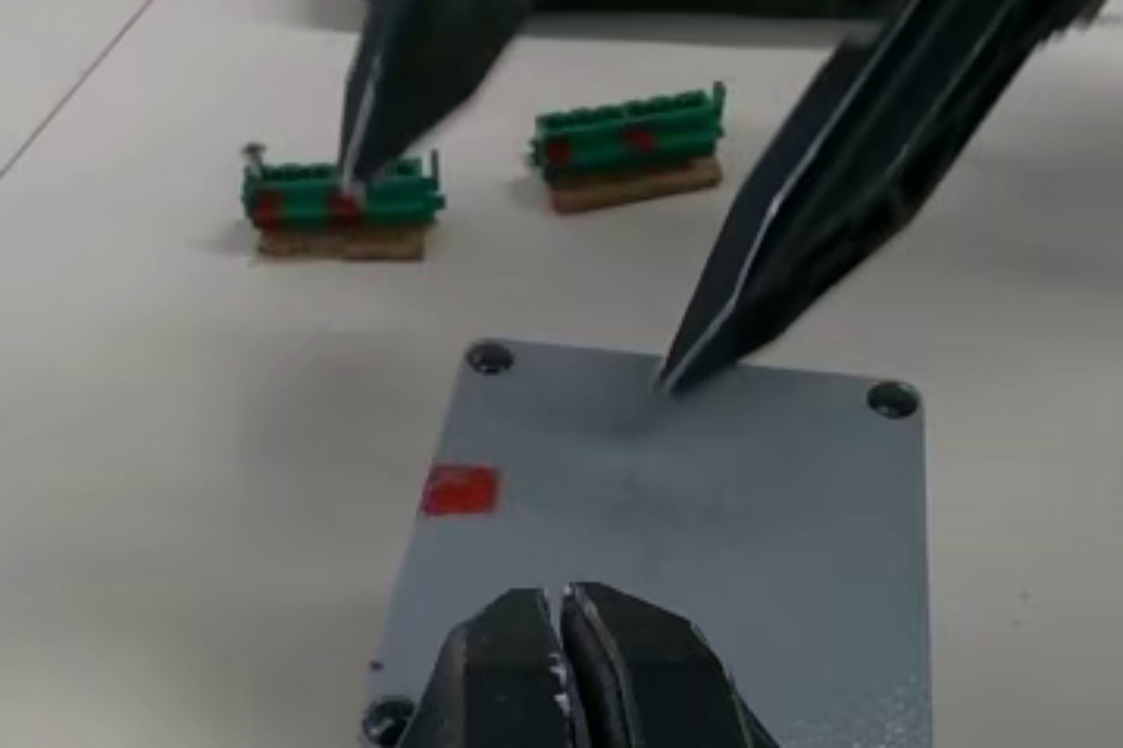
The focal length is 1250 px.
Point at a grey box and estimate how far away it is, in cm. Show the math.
Position in the image: (758, 508)
Endpoints: (426, 492), (927, 643)
Size in the image = √((927 - 426)² + (643 - 492)²) = 523 px
Actual size ≈ 6.6 cm
Distance from the camera = focal length × actual size / size in the image = 1250 × 6.6 / 523 = 15.8 cm
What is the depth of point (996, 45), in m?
0.159
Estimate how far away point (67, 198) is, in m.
0.321
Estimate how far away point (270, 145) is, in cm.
32.8
